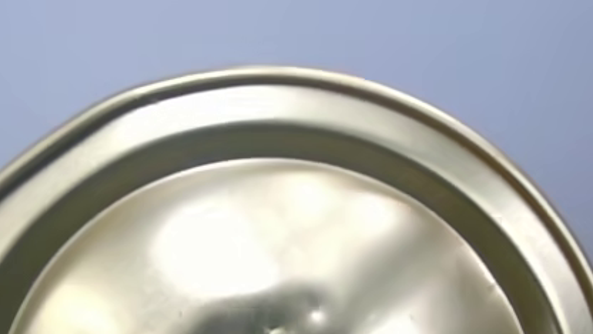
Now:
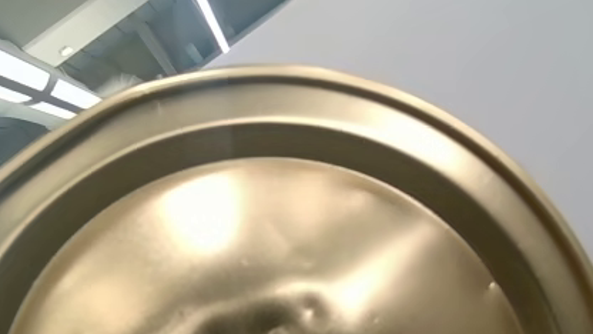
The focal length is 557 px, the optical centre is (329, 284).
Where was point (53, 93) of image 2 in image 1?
out of view
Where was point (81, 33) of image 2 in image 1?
out of view
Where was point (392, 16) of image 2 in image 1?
out of view
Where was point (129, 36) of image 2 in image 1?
out of view
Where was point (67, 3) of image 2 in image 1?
out of view
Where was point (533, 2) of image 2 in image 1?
out of view
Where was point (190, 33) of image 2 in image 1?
out of view
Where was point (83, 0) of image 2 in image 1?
out of view
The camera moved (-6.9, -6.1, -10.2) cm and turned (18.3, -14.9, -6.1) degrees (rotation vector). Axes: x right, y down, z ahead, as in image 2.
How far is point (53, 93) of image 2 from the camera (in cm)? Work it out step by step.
In image 1: out of view, so can't triangulate
Depth ≈ 147.1 cm
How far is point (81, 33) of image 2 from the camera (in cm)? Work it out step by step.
In image 1: out of view, so can't triangulate
Depth ≈ 243.1 cm
